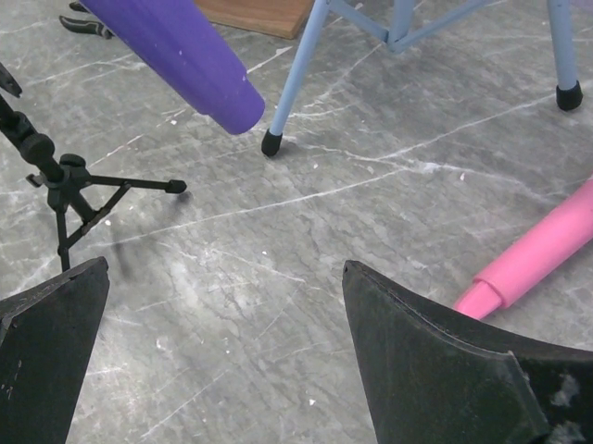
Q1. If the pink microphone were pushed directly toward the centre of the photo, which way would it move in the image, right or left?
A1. Left

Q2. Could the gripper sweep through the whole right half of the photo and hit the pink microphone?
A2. Yes

